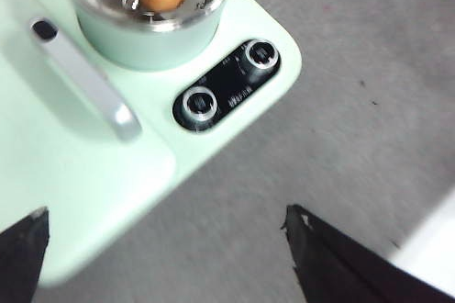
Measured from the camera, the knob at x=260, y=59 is 0.422 m away.
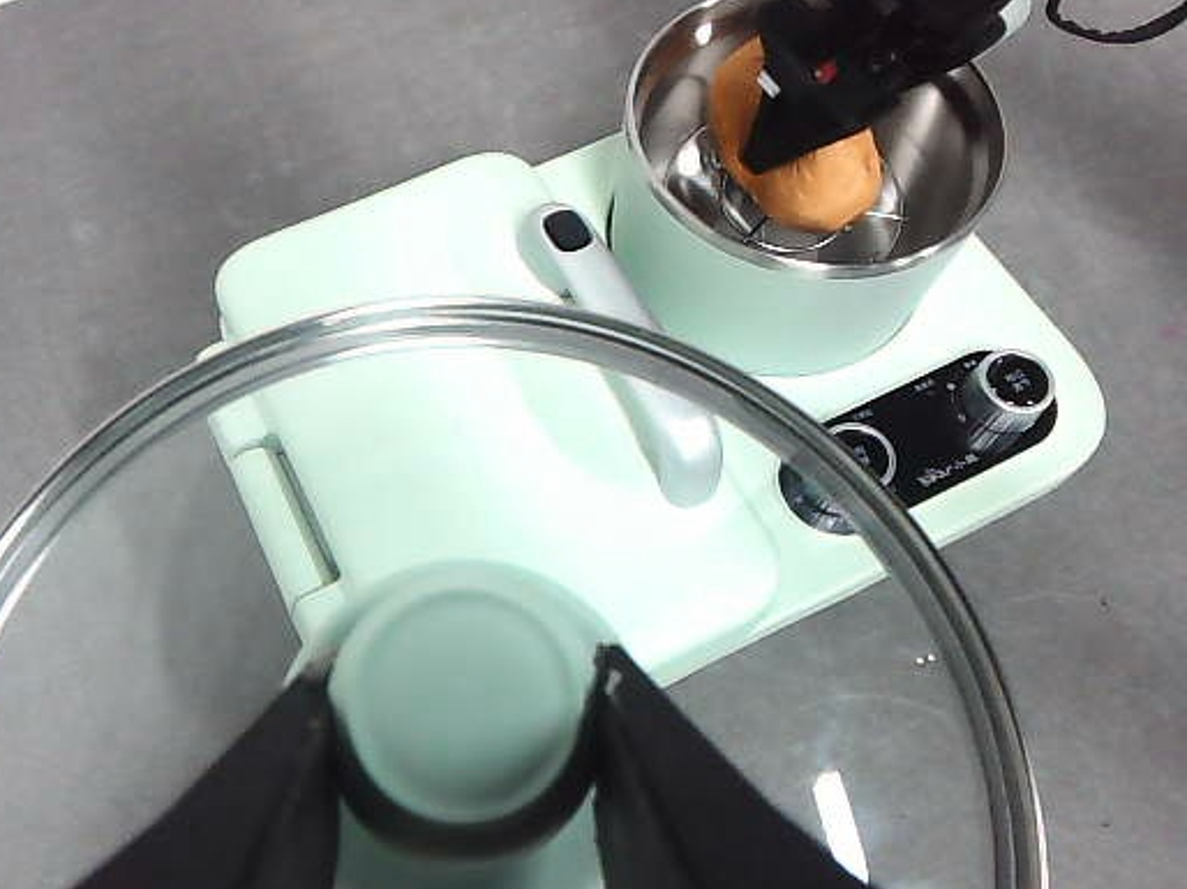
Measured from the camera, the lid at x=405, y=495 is 0.428 m away.
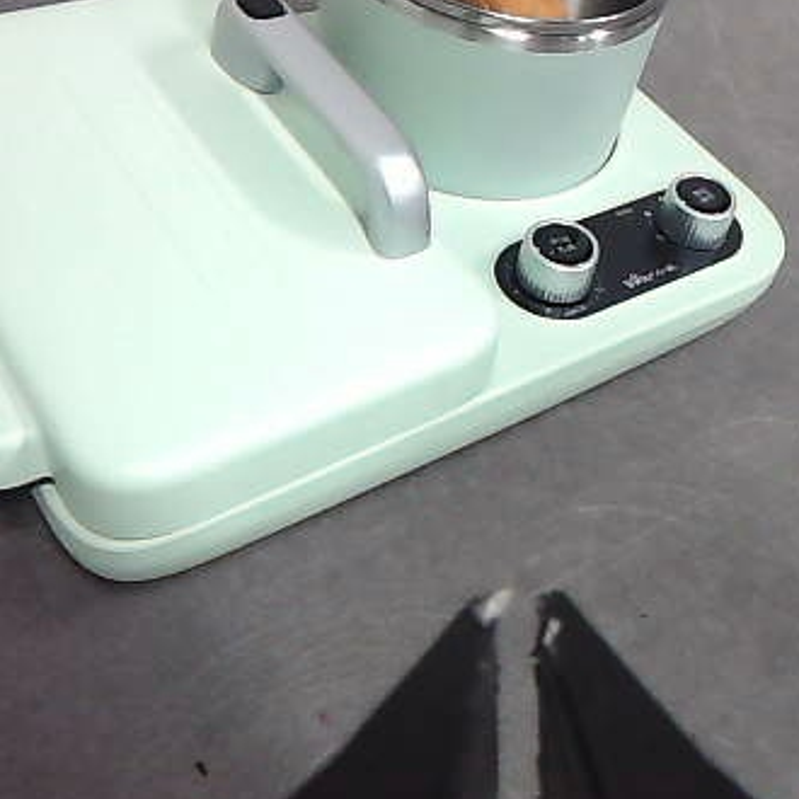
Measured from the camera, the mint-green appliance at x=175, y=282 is 0.388 m away.
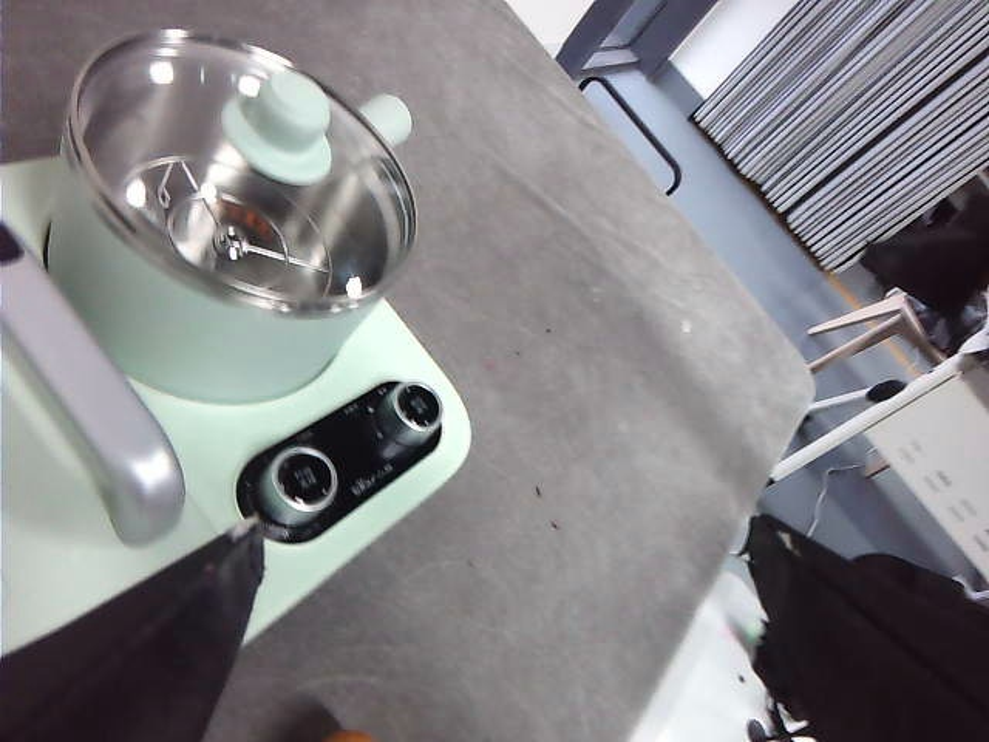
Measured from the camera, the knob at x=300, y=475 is 0.339 m away.
